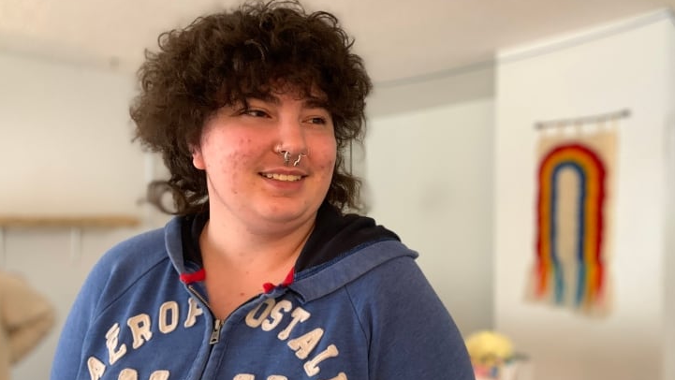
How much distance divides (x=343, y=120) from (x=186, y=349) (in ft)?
1.13

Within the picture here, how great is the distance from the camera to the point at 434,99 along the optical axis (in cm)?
257

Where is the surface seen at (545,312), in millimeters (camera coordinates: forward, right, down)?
(1997, 816, 480)

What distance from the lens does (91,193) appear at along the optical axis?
2402 millimetres

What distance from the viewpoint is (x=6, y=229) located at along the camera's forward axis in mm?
2140

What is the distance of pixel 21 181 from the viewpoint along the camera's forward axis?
219 cm

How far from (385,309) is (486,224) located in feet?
6.67

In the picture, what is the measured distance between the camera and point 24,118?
7.21ft

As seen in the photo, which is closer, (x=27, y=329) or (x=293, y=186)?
(x=293, y=186)

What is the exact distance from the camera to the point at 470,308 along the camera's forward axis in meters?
2.49

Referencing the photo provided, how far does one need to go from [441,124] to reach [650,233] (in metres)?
1.15

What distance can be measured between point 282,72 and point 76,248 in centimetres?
211

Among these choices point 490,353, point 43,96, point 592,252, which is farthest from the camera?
point 43,96

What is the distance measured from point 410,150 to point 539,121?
81 centimetres

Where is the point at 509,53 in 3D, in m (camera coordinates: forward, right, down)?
(2.12, 0.72, -0.57)

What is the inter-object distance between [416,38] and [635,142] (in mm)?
870

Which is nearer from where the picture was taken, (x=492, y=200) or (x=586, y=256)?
(x=586, y=256)

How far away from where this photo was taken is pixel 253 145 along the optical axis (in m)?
0.58

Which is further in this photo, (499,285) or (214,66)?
(499,285)

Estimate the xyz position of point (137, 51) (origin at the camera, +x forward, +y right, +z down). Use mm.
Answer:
(2154, -841, -579)

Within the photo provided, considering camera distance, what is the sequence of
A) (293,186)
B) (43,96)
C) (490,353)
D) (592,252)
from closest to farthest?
(293,186)
(490,353)
(592,252)
(43,96)

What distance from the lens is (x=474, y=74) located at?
2355 mm

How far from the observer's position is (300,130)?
594 millimetres
